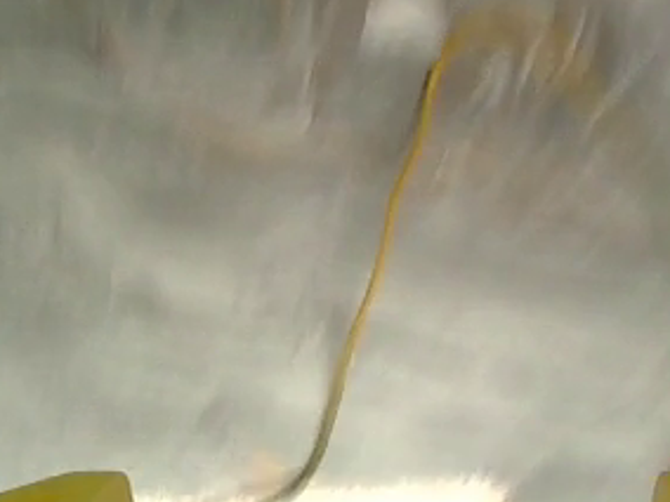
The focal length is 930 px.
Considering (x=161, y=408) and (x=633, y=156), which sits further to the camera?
(x=633, y=156)

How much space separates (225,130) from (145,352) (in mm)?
52

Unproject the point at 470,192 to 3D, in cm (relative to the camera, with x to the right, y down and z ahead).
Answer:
(3.3, -1.5, 22.5)

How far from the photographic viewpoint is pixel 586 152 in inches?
9.15

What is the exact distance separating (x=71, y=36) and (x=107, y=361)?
2.79 inches

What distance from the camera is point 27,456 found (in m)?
0.208

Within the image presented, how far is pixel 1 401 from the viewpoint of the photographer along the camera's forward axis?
204 mm

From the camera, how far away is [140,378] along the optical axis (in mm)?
212

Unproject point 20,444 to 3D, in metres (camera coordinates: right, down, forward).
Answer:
(-0.068, 0.041, 0.207)

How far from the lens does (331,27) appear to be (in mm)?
207

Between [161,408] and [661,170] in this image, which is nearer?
[161,408]

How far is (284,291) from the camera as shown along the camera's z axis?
21.7 centimetres

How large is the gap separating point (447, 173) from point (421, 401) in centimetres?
5.7

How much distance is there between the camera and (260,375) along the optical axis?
0.219 metres

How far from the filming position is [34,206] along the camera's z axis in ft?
0.646

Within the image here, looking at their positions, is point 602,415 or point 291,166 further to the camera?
point 602,415

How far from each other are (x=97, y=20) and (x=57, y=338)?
6.9cm

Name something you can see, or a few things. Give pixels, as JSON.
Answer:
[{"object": "yellow cable", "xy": [378, 281]}]
